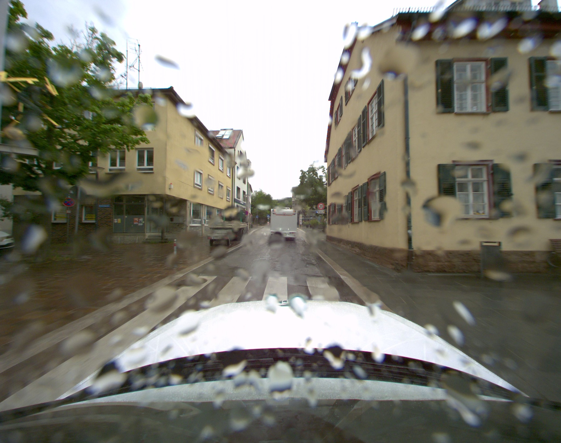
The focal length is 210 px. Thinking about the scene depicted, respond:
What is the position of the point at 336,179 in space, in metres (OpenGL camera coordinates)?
(3.50, 2.76, -14.26)

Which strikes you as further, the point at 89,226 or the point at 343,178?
the point at 89,226

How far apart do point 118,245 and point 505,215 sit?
60.3 feet

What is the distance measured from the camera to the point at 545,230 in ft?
19.5

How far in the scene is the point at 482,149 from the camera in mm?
6150

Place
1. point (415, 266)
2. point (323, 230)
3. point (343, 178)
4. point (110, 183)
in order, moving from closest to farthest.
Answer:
1. point (415, 266)
2. point (343, 178)
3. point (110, 183)
4. point (323, 230)

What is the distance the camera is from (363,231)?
29.2ft

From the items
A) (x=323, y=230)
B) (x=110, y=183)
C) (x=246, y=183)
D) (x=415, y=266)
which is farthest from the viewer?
(x=246, y=183)

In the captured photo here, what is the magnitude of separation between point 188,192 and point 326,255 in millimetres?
13661

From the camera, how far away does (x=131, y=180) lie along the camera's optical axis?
1470 centimetres

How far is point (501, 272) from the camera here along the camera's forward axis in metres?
5.74

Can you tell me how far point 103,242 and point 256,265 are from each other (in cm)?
1374

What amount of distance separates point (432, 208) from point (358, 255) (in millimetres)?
3564

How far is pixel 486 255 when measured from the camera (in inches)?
206

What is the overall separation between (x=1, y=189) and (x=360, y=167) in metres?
11.1

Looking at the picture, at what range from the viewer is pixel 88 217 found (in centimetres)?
1501

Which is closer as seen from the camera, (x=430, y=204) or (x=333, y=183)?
(x=430, y=204)

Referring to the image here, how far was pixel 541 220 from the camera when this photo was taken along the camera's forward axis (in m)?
5.97

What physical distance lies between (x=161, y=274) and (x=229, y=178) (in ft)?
79.1

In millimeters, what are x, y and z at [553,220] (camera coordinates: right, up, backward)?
(7646, -13, -5957)

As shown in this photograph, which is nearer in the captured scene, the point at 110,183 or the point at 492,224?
the point at 492,224

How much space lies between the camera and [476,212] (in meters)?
6.18

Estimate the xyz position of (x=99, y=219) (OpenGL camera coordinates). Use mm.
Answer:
(-13081, 31, -14836)
